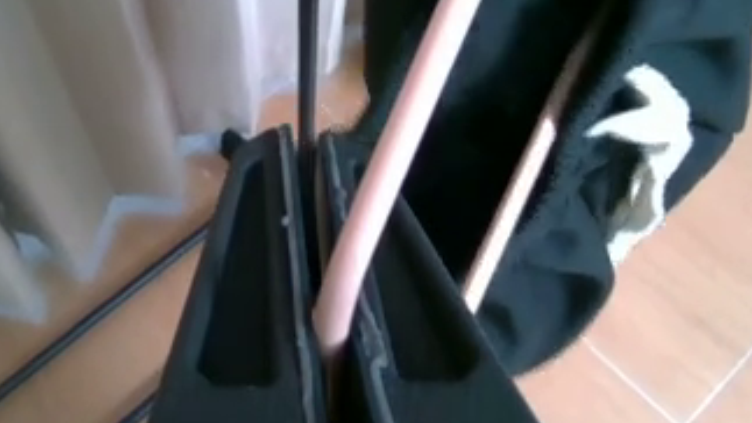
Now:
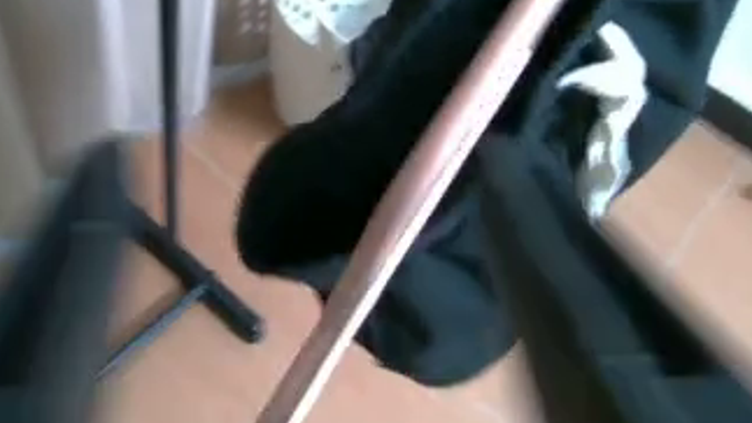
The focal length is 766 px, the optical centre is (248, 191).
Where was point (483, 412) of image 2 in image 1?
[623, 382]
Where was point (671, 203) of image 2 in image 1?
out of view
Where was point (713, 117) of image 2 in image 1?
out of view
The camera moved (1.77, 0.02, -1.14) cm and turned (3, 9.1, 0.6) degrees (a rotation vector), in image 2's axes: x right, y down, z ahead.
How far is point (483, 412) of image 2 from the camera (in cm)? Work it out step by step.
Match in image 1: (623, 382)
Lens distortion: small
Corrected for the turn = (623, 382) rotated by (-3, -9.1, -0.6) degrees = (488, 409)
Disparity in x = 488 - 483 = 5 px, too small to triangulate
Depth ≈ 118.4 cm
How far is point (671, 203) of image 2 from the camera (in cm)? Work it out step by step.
Match in image 1: out of view, so can't triangulate
Depth ≈ 143.8 cm
